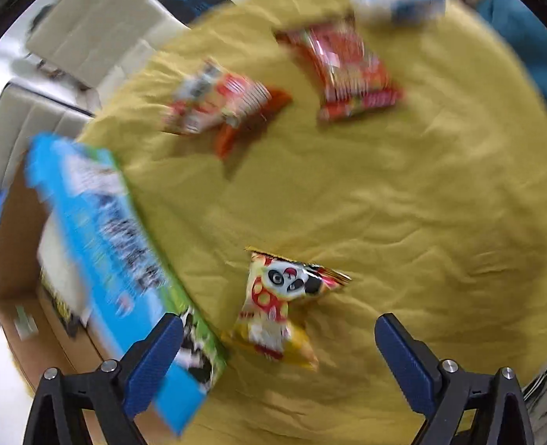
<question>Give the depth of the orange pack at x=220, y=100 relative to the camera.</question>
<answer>6.3 inches.</answer>
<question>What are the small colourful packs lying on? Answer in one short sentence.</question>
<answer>They are lying on a shiny, wrinkled yellowish surface.</answer>
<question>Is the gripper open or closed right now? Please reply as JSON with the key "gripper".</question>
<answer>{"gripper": "open"}</answer>
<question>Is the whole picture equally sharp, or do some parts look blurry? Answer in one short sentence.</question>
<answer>No, the middle is fairly sharp but the edges and top are blurry.</answer>
